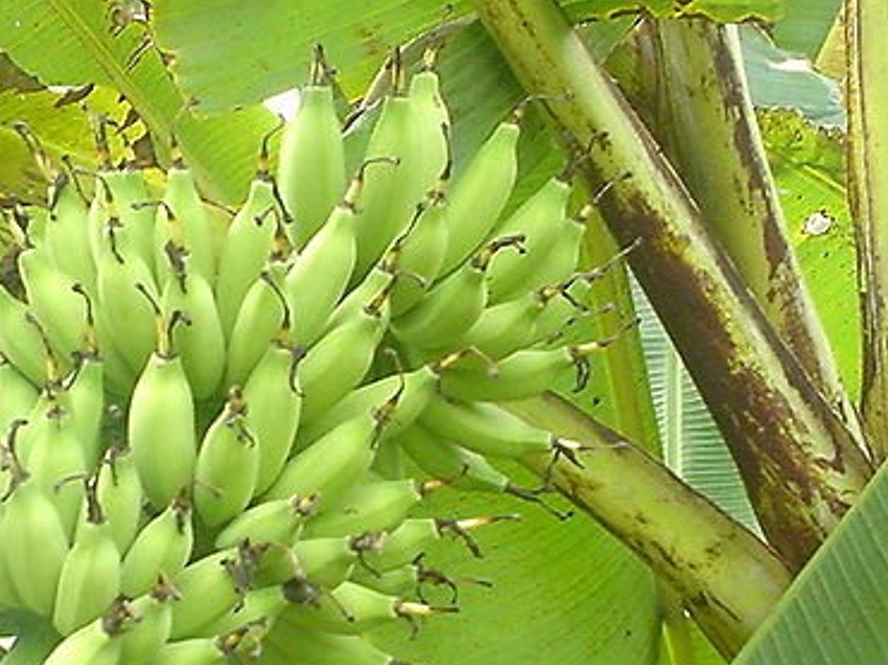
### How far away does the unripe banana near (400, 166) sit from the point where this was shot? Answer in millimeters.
1222 millimeters

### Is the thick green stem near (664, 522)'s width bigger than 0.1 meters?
No

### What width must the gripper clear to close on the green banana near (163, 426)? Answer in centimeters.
3.8 centimeters

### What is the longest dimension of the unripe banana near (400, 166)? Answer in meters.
0.129 meters

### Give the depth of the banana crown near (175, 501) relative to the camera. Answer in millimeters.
1036 millimeters

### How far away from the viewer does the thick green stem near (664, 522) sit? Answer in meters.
1.413 meters

